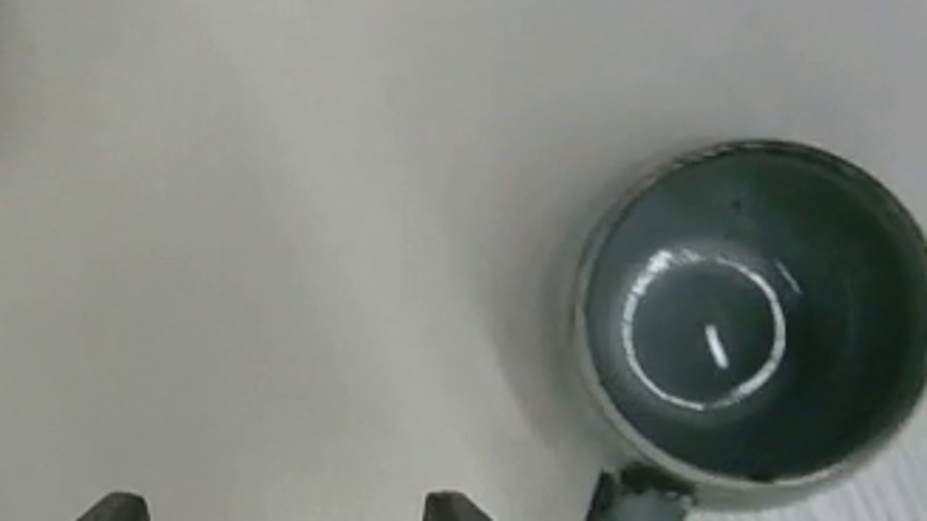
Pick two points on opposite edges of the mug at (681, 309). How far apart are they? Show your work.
True size ≈ 7.7 cm
Opposite edges: (612, 205), (803, 494)
Size in the image = √((803 − 612)² + (494 − 205)²) = 346 px
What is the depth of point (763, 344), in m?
0.32
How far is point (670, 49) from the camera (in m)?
0.33
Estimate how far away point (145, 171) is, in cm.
36.7
